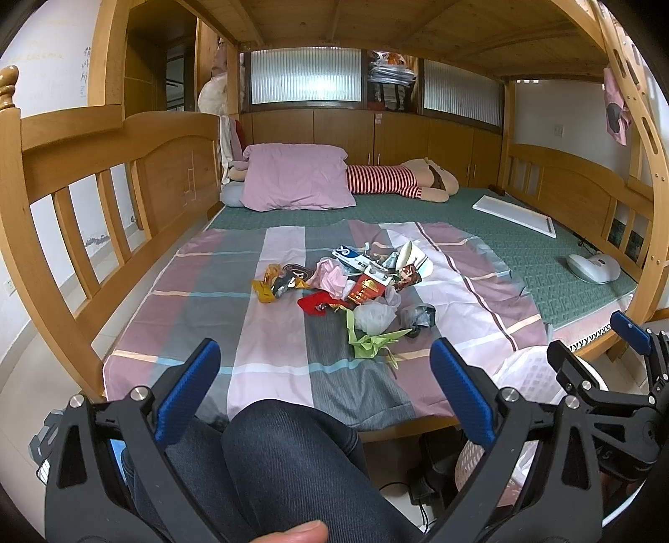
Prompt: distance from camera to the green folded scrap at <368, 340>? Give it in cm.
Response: 39.1 centimeters

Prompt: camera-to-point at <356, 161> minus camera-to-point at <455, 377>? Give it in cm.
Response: 146.4 centimeters

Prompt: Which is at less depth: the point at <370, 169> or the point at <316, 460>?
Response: The point at <316, 460>

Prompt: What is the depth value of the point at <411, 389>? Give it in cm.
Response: 35.2 centimeters

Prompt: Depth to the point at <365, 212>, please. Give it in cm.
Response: 104.9 centimeters

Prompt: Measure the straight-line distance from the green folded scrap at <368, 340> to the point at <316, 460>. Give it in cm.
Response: 23.0 centimeters

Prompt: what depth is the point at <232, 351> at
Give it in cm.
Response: 41.0 centimeters

